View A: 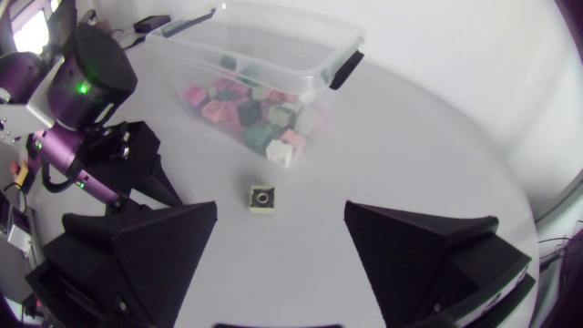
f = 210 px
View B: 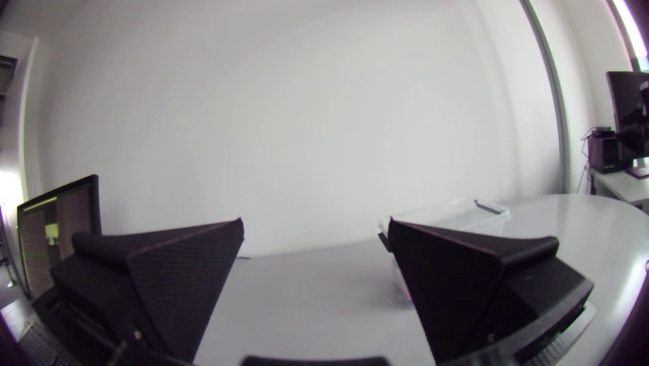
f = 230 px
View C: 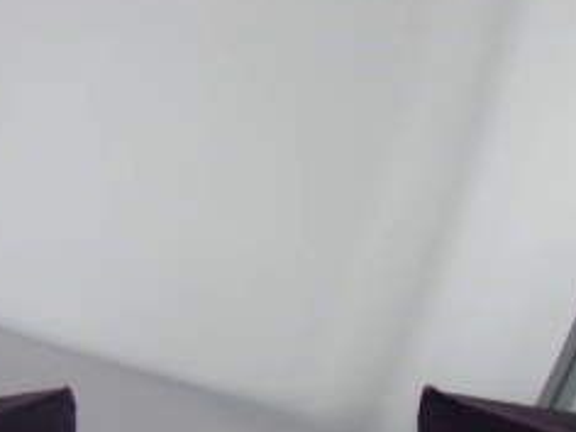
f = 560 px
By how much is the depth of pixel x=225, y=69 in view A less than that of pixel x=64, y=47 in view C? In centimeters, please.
55.3
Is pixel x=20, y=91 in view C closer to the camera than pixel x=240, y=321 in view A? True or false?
False
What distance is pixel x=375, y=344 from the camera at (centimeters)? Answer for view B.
32.6
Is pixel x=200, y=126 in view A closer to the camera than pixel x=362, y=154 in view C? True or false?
True
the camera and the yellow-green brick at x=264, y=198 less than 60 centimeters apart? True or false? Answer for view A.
True
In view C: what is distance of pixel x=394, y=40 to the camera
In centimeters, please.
80.0
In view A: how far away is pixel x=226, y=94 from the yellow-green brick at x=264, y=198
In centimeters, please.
13.7
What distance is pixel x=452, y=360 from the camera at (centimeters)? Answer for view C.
90.2
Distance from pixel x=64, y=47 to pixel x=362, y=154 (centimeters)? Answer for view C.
46.4
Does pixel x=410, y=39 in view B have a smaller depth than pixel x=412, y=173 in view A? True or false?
False
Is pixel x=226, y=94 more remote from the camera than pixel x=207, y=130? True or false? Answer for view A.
False
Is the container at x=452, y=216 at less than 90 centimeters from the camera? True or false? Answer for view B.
True
